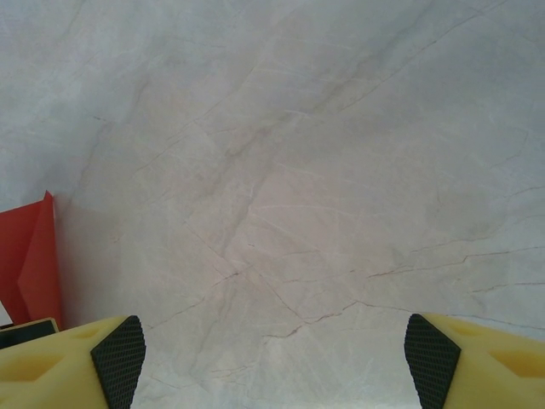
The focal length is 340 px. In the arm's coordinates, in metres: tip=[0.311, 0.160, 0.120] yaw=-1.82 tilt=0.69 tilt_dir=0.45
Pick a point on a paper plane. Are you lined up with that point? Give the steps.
Paper plane: pixel (30, 256)
Going straight down, the gripper lands at: (364, 276)
Offset right in the image ≈ -0.294 m
Offset up in the image ≈ 0.003 m
Image right, in the arm's axes = (cos(yaw), sin(yaw)) = (cos(-1.82), sin(-1.82)) = (-0.247, -0.969)
Image up, in the arm's axes = (-sin(yaw), cos(yaw)) = (0.969, -0.247)
Move = offset right * image right + offset up * image up = -0.294 * (-0.247, -0.969) + 0.003 * (0.969, -0.247) = (0.076, 0.284) m
Goal = tip + move = (0.311, 0.160) + (0.076, 0.284) = (0.387, 0.444) m
Length of the move = sqrt(0.076^2 + 0.284^2) = 0.294 m
Lined up (within 0.02 m)? 0.294 >= 0.02, so no
